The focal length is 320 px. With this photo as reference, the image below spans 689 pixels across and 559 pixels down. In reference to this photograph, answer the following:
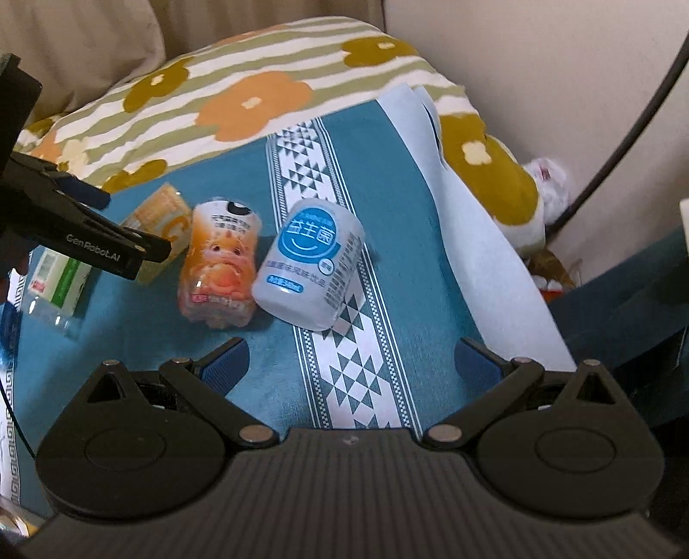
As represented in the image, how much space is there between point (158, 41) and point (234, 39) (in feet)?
0.94

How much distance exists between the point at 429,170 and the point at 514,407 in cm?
24.2

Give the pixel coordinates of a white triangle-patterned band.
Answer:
[345,344]

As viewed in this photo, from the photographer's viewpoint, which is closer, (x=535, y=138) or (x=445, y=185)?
(x=445, y=185)

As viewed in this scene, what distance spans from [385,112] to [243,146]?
166mm

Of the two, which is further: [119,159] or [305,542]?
[119,159]

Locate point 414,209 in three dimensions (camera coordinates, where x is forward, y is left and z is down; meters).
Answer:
(0.272, -0.056, -0.053)

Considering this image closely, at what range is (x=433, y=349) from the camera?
218 mm

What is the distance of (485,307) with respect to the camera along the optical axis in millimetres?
189

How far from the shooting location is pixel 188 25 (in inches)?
33.25

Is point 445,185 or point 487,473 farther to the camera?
point 445,185

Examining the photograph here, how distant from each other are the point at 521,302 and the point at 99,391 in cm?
20.8

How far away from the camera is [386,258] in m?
0.25

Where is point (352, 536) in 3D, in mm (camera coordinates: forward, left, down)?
(34, 0, 37)

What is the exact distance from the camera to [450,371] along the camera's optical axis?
210mm

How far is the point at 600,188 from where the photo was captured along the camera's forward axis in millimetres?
480

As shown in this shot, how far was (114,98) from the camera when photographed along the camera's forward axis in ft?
2.49

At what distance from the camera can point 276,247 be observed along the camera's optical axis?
199mm
